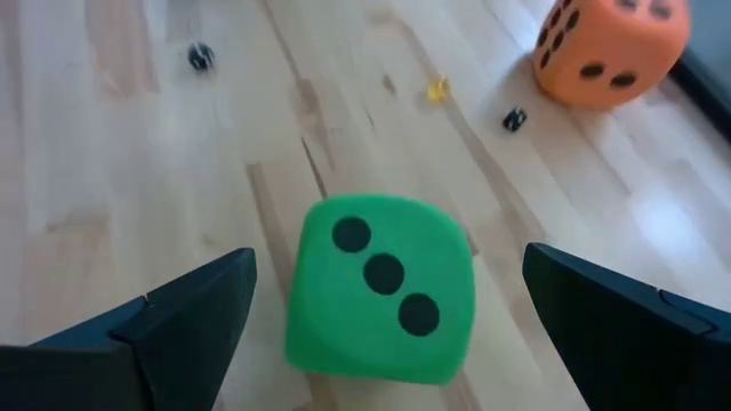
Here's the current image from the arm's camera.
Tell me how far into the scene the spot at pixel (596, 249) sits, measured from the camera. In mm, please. 266 millimetres
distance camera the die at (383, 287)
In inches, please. 6 inches
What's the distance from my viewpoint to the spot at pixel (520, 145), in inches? 12 inches
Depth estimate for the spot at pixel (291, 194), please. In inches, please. 10 inches
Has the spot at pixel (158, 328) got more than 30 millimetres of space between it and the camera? yes
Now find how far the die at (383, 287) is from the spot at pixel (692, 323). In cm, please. 10 centimetres
